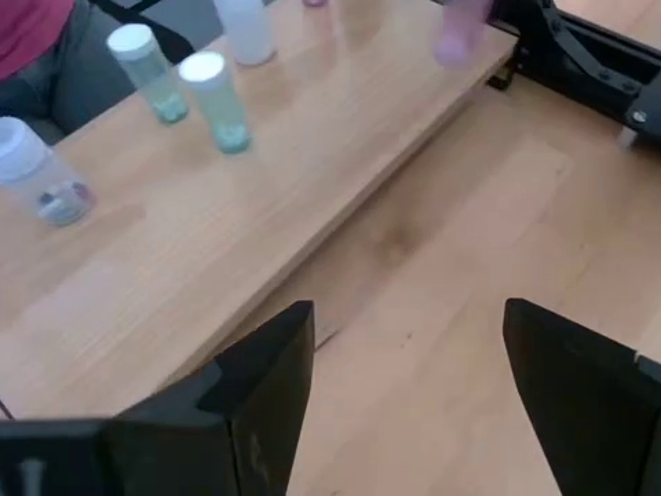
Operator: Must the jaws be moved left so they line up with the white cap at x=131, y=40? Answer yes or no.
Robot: Yes.
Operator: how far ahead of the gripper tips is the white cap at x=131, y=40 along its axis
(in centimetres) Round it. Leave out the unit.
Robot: 20
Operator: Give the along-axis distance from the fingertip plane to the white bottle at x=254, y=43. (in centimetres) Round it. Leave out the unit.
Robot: 27
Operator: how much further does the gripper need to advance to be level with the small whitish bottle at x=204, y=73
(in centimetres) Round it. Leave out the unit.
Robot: 17
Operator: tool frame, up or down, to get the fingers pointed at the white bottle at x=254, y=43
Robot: up
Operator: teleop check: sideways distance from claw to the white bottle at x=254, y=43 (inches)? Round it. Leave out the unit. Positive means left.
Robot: 4
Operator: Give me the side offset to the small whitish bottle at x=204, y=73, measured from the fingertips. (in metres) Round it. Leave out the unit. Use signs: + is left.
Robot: 0.11
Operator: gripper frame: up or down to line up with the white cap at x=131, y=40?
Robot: up
